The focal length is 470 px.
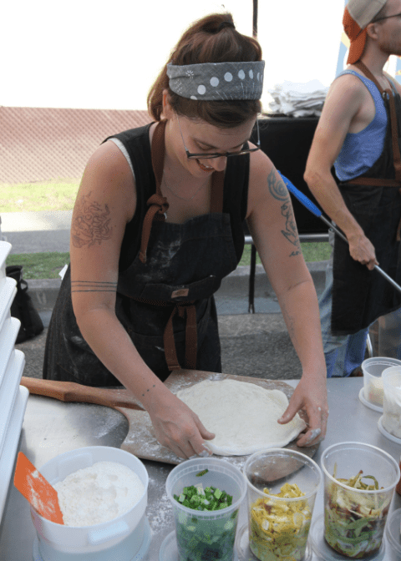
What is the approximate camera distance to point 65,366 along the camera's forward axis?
168cm

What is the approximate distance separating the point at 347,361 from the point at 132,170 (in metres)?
2.03

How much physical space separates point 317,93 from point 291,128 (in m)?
0.34

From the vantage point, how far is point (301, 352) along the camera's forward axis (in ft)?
4.68

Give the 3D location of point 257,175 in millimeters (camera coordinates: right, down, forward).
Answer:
(181, -331, 1473)

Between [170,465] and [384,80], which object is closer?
[170,465]

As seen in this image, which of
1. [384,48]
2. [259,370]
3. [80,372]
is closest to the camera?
[80,372]

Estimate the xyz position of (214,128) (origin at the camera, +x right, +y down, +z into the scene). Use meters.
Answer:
(0.03, -0.38, 1.18)

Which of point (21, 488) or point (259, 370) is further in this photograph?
point (259, 370)

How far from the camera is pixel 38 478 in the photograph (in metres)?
0.84

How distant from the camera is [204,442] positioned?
1.17 metres

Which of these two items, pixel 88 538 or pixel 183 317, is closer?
pixel 88 538

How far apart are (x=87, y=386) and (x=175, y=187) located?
70 cm

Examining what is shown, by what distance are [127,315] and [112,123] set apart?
703cm

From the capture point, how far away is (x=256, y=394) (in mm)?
1423

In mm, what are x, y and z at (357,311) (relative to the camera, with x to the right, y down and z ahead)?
(867, 172, 2568)

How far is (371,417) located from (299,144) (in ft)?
9.97

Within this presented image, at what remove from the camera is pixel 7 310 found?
1.09 meters

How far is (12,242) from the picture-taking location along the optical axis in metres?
6.52

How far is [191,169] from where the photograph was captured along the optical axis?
130cm

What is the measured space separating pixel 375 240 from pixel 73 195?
6.85m

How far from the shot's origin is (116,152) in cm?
131

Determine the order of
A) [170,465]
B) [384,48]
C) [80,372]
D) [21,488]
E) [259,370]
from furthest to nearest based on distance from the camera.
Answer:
[259,370] → [384,48] → [80,372] → [170,465] → [21,488]
